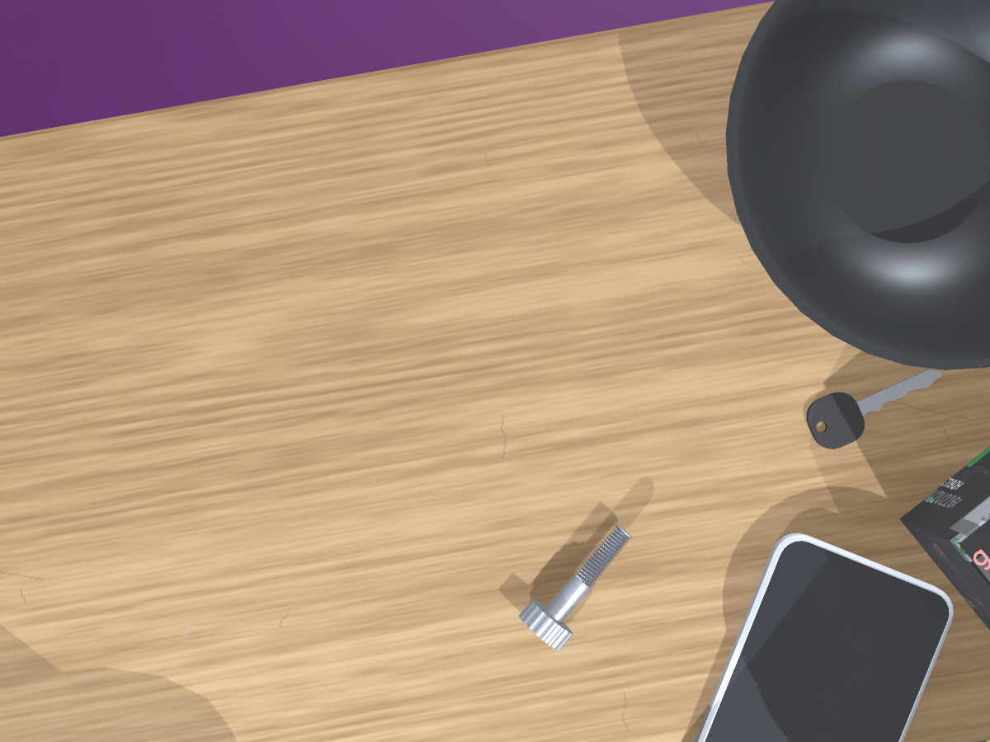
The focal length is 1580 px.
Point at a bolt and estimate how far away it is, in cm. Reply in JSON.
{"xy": [572, 594], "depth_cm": 56.4}
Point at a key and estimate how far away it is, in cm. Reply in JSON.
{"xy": [851, 412], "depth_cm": 57.3}
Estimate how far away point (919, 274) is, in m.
0.568
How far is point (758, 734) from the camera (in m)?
0.570
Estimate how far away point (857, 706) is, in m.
0.570
